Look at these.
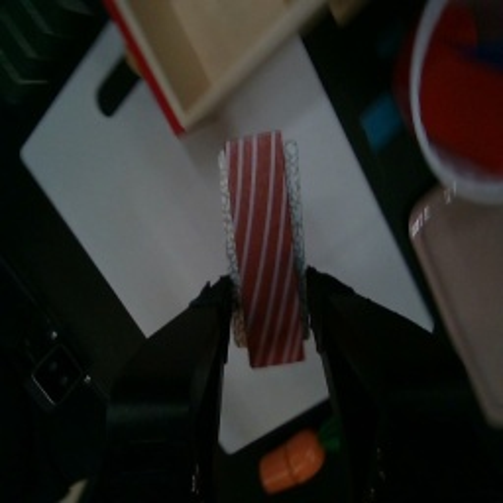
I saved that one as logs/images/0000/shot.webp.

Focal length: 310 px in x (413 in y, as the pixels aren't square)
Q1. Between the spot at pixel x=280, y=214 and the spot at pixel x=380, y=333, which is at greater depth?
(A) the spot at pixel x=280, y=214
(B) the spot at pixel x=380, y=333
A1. (A)

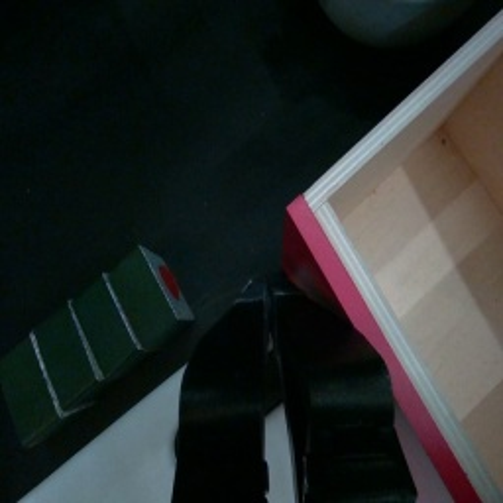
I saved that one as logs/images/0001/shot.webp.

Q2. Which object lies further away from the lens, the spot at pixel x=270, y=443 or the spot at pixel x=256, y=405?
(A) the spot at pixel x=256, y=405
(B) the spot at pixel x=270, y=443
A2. (B)

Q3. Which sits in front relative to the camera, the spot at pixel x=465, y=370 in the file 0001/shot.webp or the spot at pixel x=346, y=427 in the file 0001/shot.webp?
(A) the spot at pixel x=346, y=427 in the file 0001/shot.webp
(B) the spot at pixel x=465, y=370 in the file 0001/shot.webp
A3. (A)

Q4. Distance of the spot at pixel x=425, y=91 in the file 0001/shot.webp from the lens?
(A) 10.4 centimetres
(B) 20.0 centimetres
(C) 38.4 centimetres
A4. (A)

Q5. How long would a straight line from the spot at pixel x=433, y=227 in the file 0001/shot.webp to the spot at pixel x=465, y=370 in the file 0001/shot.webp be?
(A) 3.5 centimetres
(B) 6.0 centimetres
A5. (B)

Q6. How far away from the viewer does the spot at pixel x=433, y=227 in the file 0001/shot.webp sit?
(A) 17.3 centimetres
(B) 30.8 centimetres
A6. (A)

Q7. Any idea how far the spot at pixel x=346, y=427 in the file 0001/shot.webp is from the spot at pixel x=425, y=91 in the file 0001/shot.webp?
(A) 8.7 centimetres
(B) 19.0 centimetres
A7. (A)

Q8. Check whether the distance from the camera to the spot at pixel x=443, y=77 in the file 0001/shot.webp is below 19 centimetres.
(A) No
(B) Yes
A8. (B)

